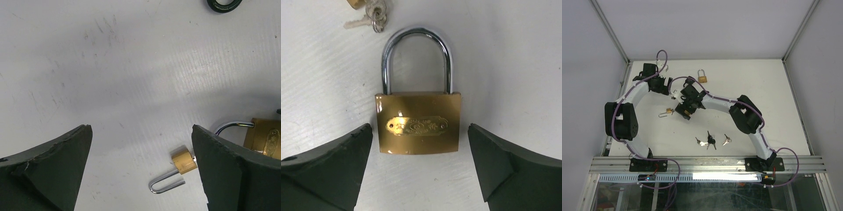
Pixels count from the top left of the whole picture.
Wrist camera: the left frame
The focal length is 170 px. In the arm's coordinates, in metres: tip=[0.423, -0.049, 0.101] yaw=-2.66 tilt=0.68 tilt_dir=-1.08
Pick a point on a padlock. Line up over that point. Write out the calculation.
Padlock: at (265, 138)
Going straight down, the gripper lands at: (142, 108)
Error right in the picture ≈ 0.159 m
Error up in the picture ≈ -0.036 m
Picture right, in the arm's axes = (cos(yaw), sin(yaw)) = (cos(-2.66), sin(-2.66)) = (-0.886, -0.463)
Picture up, in the arm's axes = (-sin(yaw), cos(yaw)) = (0.463, -0.886)
Move = error right × picture right + error up × picture up = 0.159 × (-0.886, -0.463) + (-0.036) × (0.463, -0.886) = (-0.158, -0.042) m
Target = tip + move = (0.423, -0.049) + (-0.158, -0.042) = (0.265, -0.091) m
Distance to move = √((-0.158)² + (-0.042)²) = 0.163 m
Lined up to begin with (within 0.02 m)? 0.163 ≥ 0.02, so no
